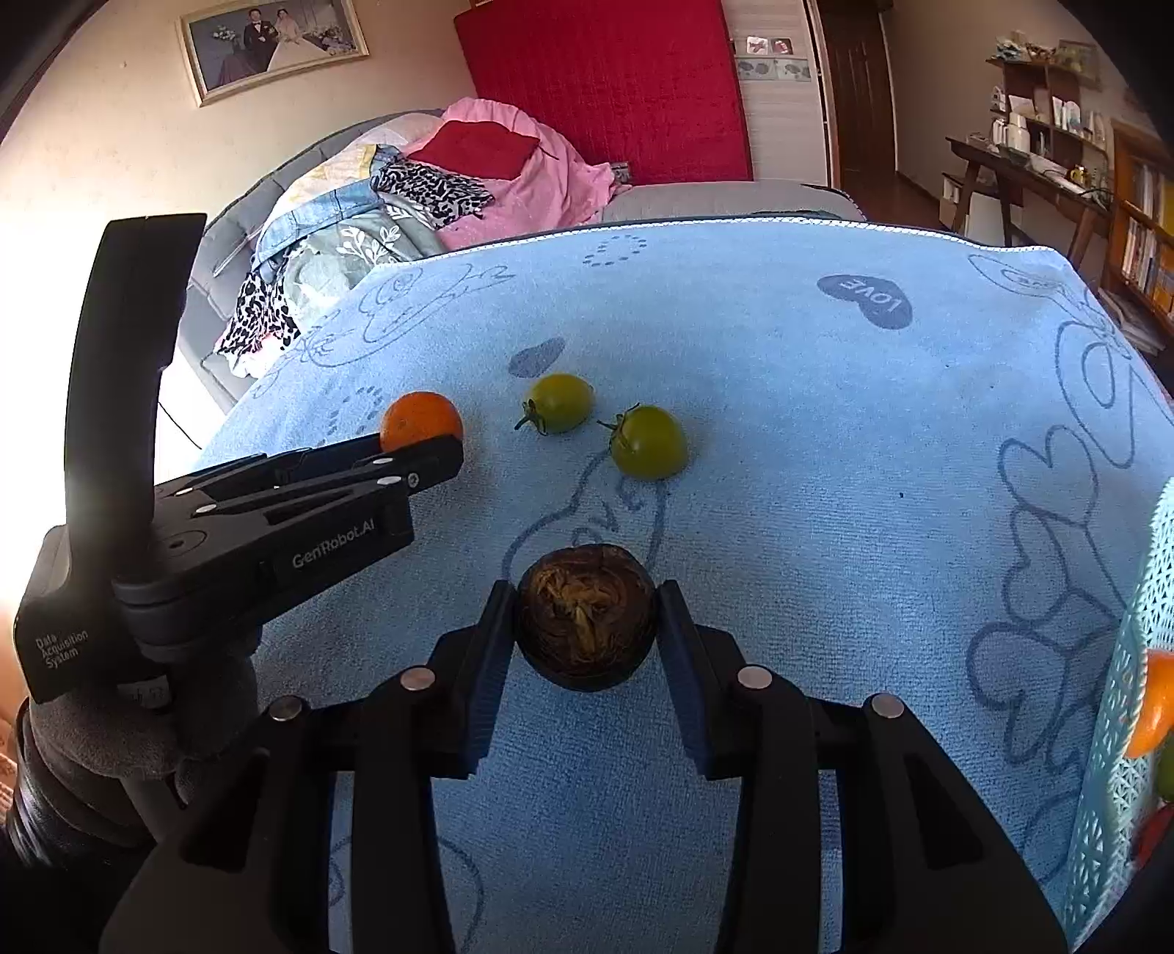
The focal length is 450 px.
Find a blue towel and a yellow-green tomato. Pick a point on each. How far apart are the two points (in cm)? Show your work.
Blue towel: pixel (919, 488), depth: about 14.6 cm
Yellow-green tomato: pixel (560, 402), depth: about 20.2 cm
Gap across the image: about 15.2 cm
Depth gap = 20.2 - 14.6 = 5.6 cm
Straight-line distance = sqrt(gap across the image^2 + depth gap^2) = sqrt(15.2^2 + 5.6^2) = 16.2 cm
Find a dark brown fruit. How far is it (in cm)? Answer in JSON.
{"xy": [585, 601], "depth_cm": 10.9}
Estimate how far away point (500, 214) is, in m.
1.136
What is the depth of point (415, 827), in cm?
4.3
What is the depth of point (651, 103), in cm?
205.7
